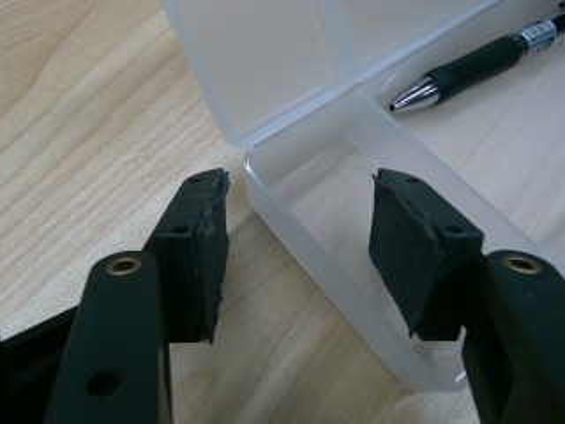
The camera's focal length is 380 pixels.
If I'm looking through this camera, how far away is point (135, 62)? about 0.138 m
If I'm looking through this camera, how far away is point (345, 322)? about 0.100 m
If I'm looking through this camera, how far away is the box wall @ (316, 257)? about 0.104 m
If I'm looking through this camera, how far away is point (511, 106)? about 0.139 m
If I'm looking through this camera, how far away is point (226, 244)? about 0.100 m
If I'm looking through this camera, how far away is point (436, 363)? about 0.088 m
